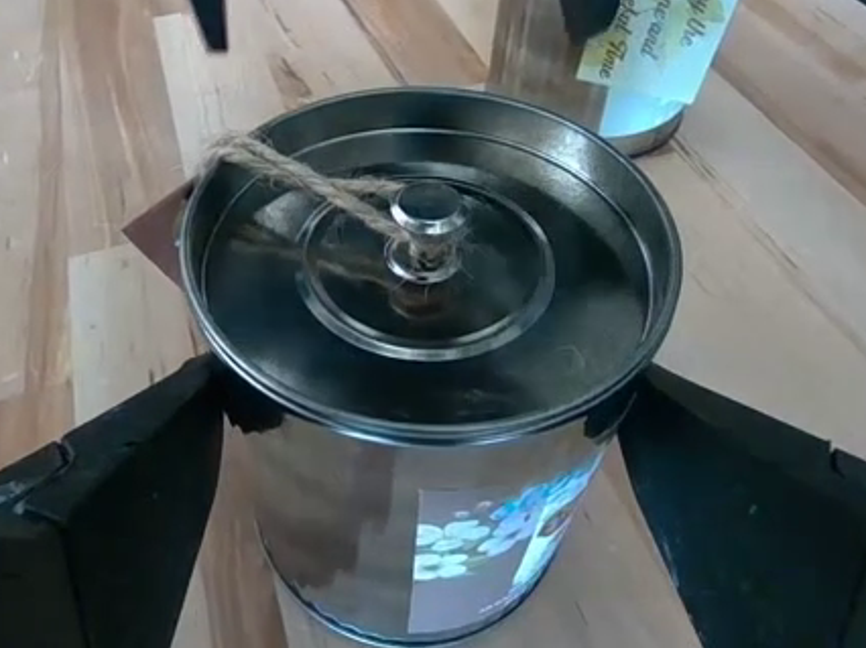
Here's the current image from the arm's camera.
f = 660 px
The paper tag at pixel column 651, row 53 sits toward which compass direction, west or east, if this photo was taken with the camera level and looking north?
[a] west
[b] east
[b]
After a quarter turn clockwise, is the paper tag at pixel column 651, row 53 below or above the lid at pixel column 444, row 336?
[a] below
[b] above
[a]
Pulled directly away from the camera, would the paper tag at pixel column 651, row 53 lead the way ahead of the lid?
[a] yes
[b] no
[a]
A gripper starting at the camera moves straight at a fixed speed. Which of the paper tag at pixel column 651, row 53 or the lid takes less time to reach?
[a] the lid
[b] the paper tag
[a]
